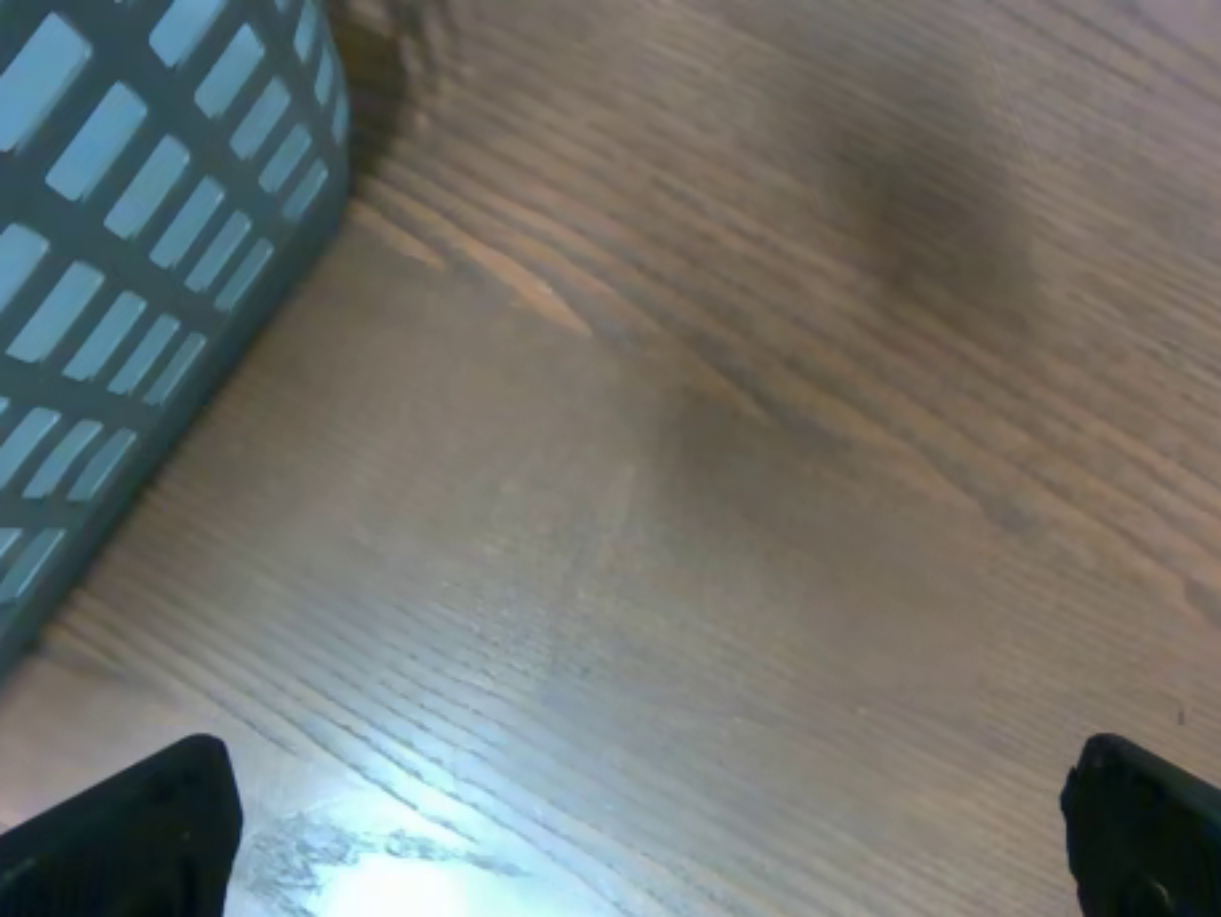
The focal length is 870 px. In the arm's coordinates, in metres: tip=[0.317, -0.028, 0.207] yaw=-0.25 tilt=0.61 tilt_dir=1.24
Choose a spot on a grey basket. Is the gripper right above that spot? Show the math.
Grey basket: at (65, 161)
Going straight down, the gripper lands at: (606, 669)
Error right in the picture ≈ -0.116 m
Error up in the picture ≈ 0.111 m
Picture right, in the arm's axes = (cos(yaw), sin(yaw)) = (cos(-0.25), sin(-0.25)) = (0.969, -0.247)
Picture up, in the arm's axes = (-sin(yaw), cos(yaw)) = (0.247, 0.969)
Move = error right × picture right + error up × picture up = -0.116 × (0.969, -0.247) + 0.111 × (0.247, 0.969) = (-0.085, 0.136) m
New position = tip + move = (0.317, -0.028) + (-0.085, 0.136) = (0.232, 0.108) m
Length of the move = √((-0.085)² + 0.136²) = 0.160 m
Lined up (within 0.02 m)? 0.160 ≥ 0.02, so no
